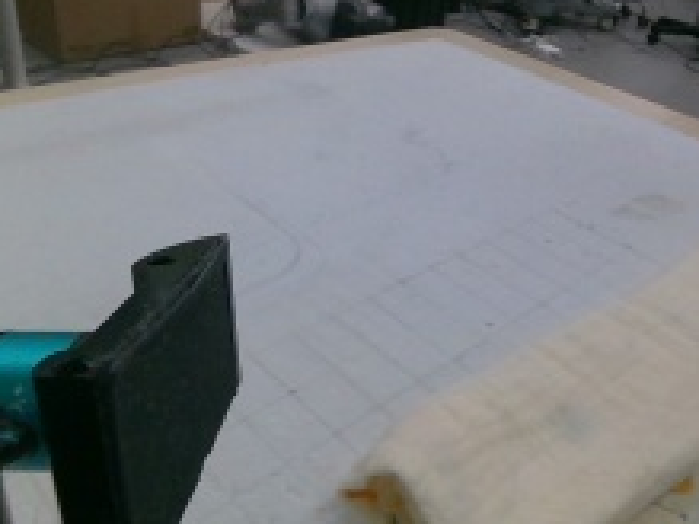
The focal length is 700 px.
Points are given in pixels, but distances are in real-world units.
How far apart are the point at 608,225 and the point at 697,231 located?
53 millimetres

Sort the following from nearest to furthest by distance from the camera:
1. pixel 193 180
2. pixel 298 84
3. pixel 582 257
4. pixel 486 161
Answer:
pixel 582 257 < pixel 193 180 < pixel 486 161 < pixel 298 84

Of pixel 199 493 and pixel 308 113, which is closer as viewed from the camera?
pixel 199 493

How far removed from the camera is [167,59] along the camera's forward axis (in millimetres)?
2396

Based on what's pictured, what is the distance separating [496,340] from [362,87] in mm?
283

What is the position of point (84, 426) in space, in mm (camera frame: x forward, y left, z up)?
(68, 25, -16)

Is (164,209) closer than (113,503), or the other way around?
(113,503)

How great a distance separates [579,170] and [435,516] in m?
0.300

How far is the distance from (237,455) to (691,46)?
3809mm

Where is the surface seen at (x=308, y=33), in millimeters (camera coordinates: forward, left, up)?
(2529, 147, 831)

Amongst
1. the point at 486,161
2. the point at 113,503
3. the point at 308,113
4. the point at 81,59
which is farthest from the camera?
the point at 81,59

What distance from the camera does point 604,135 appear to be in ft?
1.537

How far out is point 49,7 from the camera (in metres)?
2.188

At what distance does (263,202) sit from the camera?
349mm

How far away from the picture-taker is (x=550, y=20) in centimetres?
341.3

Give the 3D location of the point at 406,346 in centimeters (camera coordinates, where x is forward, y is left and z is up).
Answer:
(26.6, -2.2, -3.2)

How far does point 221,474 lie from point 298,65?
1.251ft

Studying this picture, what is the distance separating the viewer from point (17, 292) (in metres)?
0.278

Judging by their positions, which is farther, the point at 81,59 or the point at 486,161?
the point at 81,59

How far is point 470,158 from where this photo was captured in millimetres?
417

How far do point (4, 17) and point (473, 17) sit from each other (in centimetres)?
223.5

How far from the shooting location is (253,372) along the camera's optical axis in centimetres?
25.0

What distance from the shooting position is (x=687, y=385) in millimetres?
232
